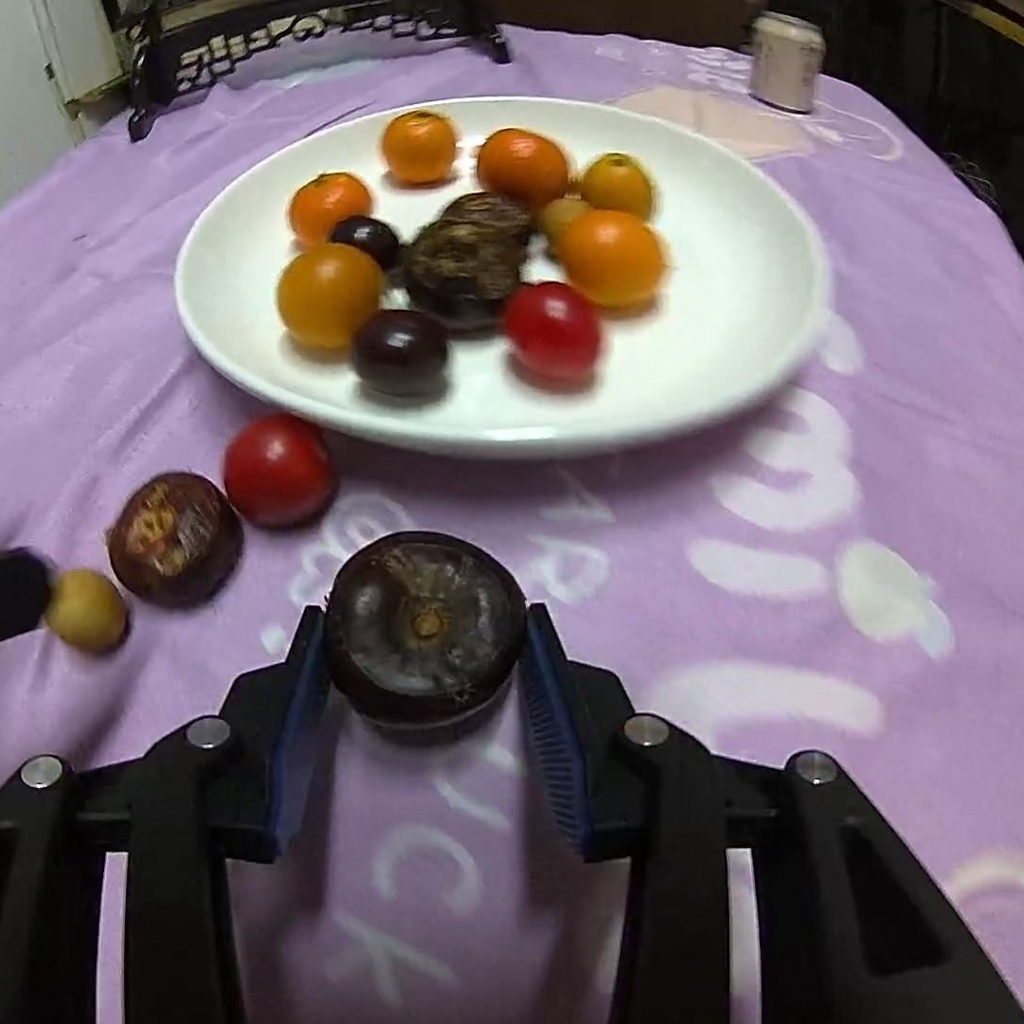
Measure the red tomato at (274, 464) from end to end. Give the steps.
Physical span ≈ 3.2 cm
Opposite edges: (254, 421), (302, 526)
Apparent span = √((302 - 254)² + (526 - 421)²) = 115 px
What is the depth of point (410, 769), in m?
0.122
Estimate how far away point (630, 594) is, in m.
0.141
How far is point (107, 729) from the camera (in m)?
0.129
